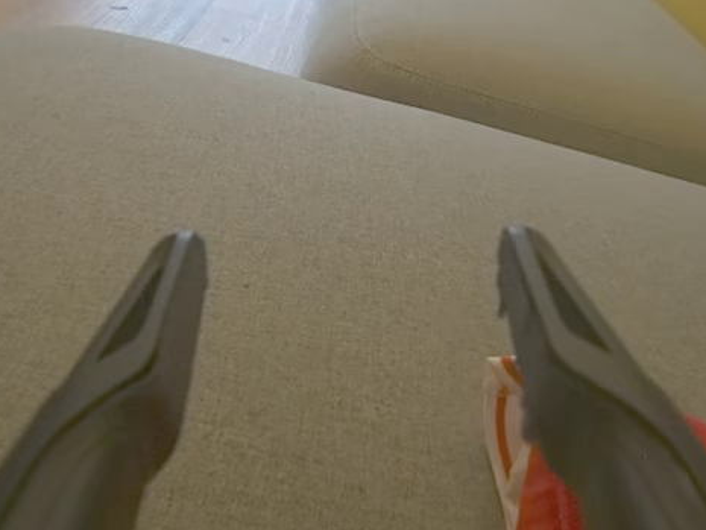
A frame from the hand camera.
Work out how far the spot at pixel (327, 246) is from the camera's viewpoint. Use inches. Approximately 13.5 in.
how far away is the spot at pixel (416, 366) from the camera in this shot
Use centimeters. Approximately 29.6 cm.
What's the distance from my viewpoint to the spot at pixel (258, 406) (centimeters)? Approximately 26.4 cm.
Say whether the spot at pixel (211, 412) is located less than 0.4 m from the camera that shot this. Yes.
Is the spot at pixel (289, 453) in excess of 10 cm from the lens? Yes.
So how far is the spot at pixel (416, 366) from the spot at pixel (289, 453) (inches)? Approximately 2.6 in.
